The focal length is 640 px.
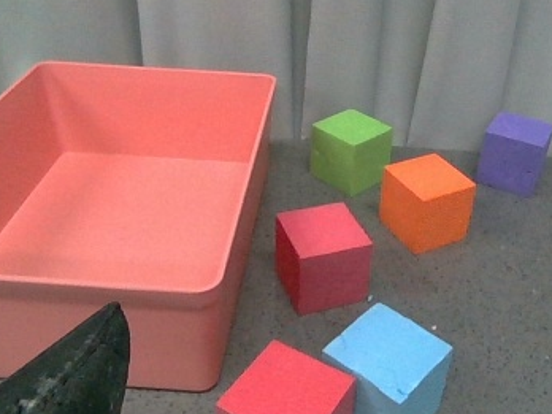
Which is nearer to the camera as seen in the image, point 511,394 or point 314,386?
point 314,386

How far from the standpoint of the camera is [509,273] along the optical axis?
1.783 feet

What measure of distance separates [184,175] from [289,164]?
0.12 m

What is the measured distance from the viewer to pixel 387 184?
0.58m

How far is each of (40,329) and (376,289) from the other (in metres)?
0.26

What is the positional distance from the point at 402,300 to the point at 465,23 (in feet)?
1.01

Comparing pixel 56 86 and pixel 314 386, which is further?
pixel 56 86

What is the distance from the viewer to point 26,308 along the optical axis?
1.293 feet

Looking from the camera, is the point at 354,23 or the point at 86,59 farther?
the point at 86,59

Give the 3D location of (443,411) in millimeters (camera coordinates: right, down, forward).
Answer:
(114, 139, 421)

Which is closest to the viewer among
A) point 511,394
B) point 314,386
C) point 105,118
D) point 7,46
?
point 314,386

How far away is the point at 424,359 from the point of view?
1.248 feet

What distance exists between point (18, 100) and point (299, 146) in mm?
295

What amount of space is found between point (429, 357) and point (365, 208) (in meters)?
0.27

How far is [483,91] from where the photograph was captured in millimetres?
682

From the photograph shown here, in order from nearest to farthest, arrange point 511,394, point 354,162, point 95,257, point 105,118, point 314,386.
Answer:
point 314,386 < point 511,394 < point 95,257 < point 354,162 < point 105,118

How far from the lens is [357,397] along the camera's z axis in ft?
1.26

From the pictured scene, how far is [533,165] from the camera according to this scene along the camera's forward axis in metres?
0.63

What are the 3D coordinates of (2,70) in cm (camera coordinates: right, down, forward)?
(-31.6, -15.8, 76.3)

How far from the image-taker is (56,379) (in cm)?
8.0

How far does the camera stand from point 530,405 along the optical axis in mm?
424

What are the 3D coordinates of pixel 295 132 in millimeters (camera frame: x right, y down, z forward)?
(25, -88, 750)

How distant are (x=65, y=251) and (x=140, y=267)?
0.07 meters
